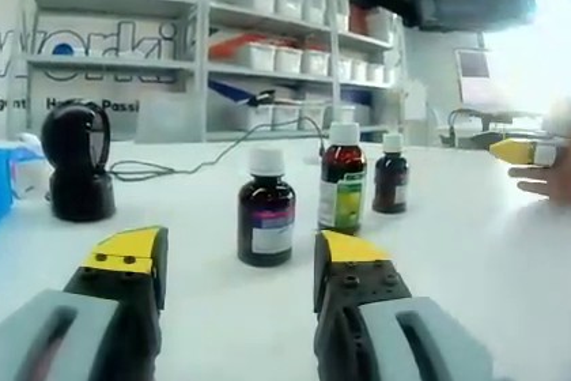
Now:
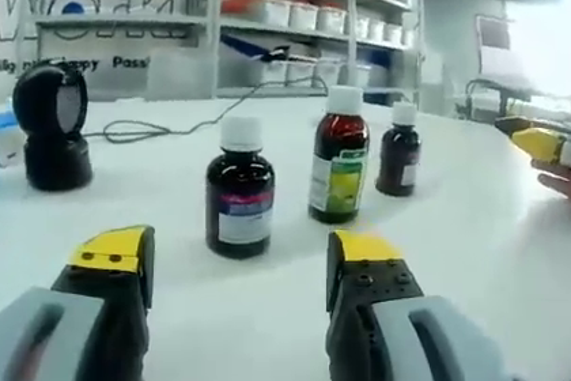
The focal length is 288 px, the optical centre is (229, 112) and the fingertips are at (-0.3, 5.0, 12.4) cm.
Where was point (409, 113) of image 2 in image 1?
[397, 142]
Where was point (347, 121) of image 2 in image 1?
[348, 151]
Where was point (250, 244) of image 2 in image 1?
[277, 254]
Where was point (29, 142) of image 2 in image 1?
[55, 174]
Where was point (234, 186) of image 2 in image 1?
[264, 205]
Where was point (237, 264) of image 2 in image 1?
[257, 275]
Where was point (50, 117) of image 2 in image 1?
[81, 150]
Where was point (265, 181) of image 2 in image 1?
[289, 200]
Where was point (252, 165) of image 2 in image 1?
[277, 187]
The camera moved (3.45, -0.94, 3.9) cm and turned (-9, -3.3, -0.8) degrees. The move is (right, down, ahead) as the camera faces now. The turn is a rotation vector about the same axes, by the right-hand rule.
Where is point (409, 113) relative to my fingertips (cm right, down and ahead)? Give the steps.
In image 1: (397, 142)
Lens distortion: too large to triangulate
Estimated depth ≈ 26.2 cm
Right of the camera ≈ 19.1 cm
Down from the camera ≈ 0.1 cm
From the fingertips = (right, down, depth) − fingertips = (19.1, 0.1, 26.2) − (-0.3, 5.0, 12.4) = (19.4, -4.9, 13.8) cm
Between the fingers? no
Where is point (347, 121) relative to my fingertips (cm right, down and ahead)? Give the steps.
In image 1: (348, 151)
Lens distortion: too large to triangulate
Estimated depth ≈ 21.5 cm
Right of the camera ≈ 9.3 cm
Down from the camera ≈ 0.7 cm
From the fingertips = (right, down, depth) − fingertips = (9.3, 0.7, 21.5) − (-0.3, 5.0, 12.4) = (9.6, -4.3, 9.1) cm
Between the fingers? no
